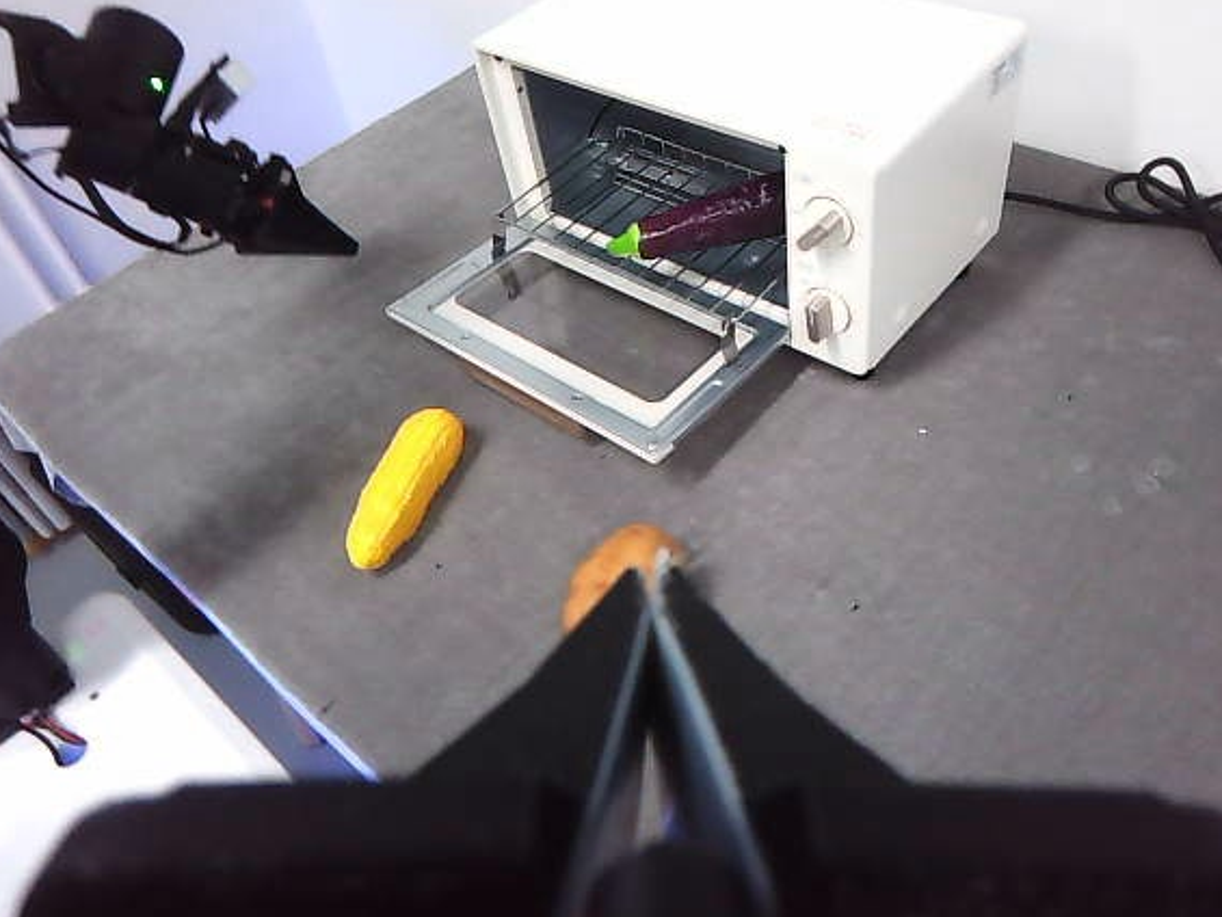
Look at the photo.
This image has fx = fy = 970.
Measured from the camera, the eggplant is 0.716 meters away.
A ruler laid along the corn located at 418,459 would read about 0.128 meters.
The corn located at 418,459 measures 0.044 meters across.
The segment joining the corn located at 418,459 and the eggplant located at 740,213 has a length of 0.293 meters.
